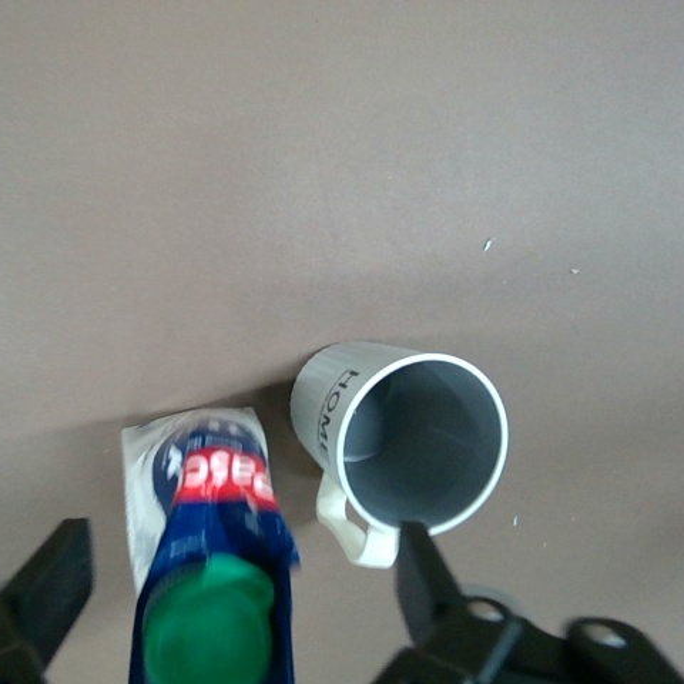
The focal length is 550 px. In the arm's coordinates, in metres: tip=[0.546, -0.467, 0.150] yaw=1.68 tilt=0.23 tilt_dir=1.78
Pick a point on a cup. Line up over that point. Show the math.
Cup: pixel (402, 426)
Going straight down, the gripper lands at: (243, 556)
Error right in the picture ≈ 0.118 m
Error up in the picture ≈ 0.003 m
Picture right, in the arm's axes = (cos(yaw), sin(yaw)) = (cos(1.68), sin(1.68)) = (-0.109, 0.994)
Picture up, in the arm's axes = (-sin(yaw), cos(yaw)) = (-0.994, -0.109)
Move = error right · picture right + error up · picture up = 0.118 · (-0.109, 0.994) + 0.003 · (-0.994, -0.109) = (-0.016, 0.117) m
New position = tip + move = (0.546, -0.467) + (-0.016, 0.117) = (0.530, -0.350) m
Distance to move = √((-0.016)² + 0.117²) = 0.118 m
Lined up before the move (within 0.02 m)? 0.118 ≥ 0.02, so no
